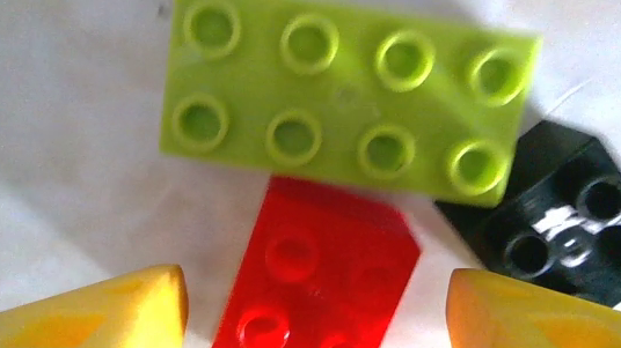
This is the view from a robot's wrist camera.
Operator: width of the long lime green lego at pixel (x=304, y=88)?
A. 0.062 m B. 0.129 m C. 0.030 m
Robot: C
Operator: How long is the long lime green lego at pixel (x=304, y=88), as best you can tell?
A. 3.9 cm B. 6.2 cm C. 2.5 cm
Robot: B
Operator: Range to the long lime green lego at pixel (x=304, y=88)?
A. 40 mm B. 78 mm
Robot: B
